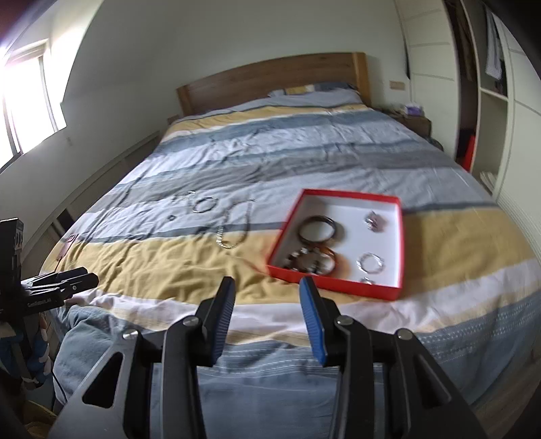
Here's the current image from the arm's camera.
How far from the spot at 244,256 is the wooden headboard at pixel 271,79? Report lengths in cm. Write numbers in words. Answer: one hundred eighty-three centimetres
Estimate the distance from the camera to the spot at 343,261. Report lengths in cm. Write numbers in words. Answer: thirty-two centimetres
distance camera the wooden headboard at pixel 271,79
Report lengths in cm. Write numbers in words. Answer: one hundred fifty-five centimetres
